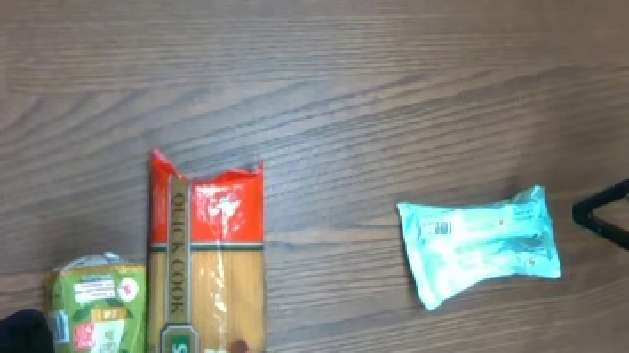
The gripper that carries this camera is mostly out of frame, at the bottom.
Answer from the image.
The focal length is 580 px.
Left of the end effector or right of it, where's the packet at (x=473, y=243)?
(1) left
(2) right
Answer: (2) right
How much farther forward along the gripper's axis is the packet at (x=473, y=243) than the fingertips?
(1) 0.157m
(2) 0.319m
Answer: (2) 0.319m
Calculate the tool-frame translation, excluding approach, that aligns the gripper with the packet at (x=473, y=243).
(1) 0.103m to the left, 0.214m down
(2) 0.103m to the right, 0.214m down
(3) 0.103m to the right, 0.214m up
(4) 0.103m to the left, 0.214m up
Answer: (2) 0.103m to the right, 0.214m down
